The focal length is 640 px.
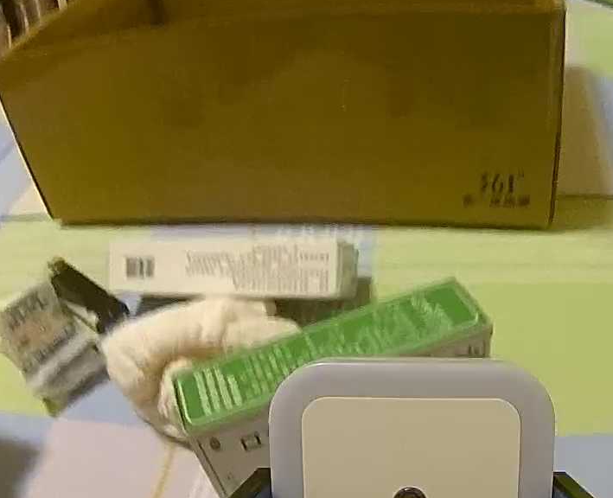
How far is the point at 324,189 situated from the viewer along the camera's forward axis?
0.368 meters

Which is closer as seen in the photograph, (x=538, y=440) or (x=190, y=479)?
(x=538, y=440)

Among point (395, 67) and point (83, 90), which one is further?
point (83, 90)

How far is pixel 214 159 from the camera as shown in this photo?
1.221ft

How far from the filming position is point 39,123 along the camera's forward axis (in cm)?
38.5

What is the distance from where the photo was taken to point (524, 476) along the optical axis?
0.117m

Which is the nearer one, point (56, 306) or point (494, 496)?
point (494, 496)

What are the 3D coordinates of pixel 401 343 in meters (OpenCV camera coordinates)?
(0.033, 0.033, 0.225)

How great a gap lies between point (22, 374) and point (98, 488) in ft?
0.257

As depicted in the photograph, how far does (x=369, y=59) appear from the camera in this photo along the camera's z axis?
30.8 cm

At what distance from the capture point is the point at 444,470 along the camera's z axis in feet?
0.396

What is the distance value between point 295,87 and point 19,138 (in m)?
0.198

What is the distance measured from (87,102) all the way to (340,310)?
19.6cm

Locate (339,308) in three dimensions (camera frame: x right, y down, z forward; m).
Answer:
(0.016, 0.029, 0.319)

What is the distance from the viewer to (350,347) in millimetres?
227

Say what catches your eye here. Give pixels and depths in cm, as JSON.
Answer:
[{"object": "white square night light", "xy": [411, 490], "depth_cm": 12.3}]

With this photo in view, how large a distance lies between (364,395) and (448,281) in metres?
0.129

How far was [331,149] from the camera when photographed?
0.349 m
